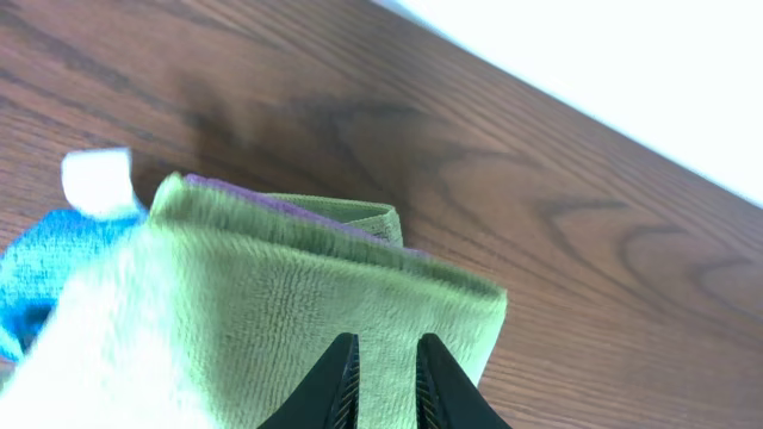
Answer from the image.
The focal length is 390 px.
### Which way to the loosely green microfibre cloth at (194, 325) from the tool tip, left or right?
left

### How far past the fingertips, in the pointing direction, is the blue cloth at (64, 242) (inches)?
1.8

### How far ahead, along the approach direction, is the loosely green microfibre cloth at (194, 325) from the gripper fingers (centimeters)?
2.3

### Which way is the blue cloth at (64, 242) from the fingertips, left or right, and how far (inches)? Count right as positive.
-4.4

